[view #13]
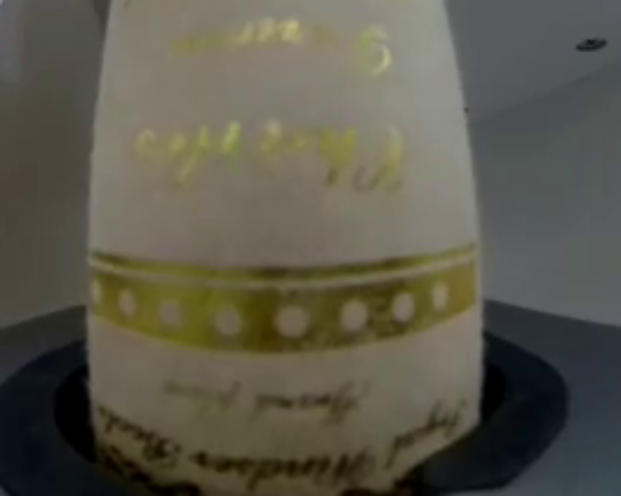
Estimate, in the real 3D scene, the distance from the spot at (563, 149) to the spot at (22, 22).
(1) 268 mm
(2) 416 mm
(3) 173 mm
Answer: (1) 268 mm
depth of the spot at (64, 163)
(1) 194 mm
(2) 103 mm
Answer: (2) 103 mm
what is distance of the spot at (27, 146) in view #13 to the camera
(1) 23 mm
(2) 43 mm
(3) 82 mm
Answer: (3) 82 mm
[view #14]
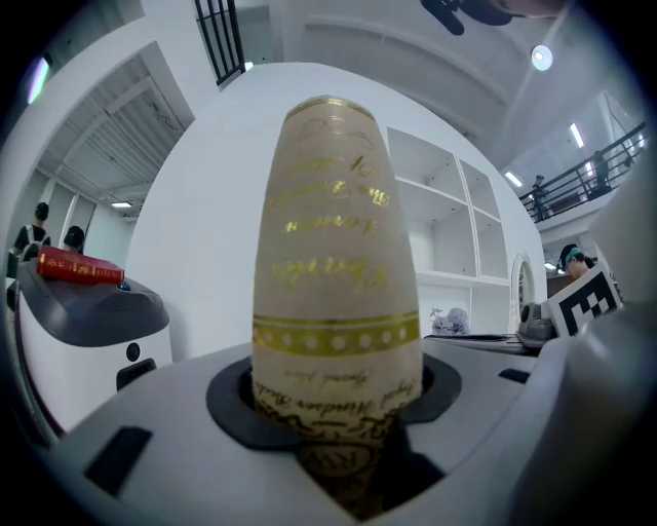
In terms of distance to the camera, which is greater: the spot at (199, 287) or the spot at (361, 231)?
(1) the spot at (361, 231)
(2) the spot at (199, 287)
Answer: (2) the spot at (199, 287)
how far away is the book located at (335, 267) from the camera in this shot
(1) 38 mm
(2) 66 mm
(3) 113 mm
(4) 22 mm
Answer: (1) 38 mm
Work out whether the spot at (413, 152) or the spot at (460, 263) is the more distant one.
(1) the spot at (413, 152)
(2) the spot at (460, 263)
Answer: (1) the spot at (413, 152)
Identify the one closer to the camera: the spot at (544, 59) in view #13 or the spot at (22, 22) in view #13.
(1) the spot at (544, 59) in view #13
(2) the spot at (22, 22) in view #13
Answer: (2) the spot at (22, 22) in view #13
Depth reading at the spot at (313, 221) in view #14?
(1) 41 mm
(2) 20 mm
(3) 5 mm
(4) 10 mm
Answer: (1) 41 mm
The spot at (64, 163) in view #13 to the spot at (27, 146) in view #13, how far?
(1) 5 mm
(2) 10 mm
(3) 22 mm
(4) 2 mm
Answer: (3) 22 mm
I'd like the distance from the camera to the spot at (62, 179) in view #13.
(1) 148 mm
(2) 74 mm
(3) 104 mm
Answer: (3) 104 mm
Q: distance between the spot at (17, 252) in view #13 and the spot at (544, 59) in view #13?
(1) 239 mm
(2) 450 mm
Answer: (1) 239 mm
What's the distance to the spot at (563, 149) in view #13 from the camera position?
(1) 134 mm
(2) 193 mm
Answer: (2) 193 mm
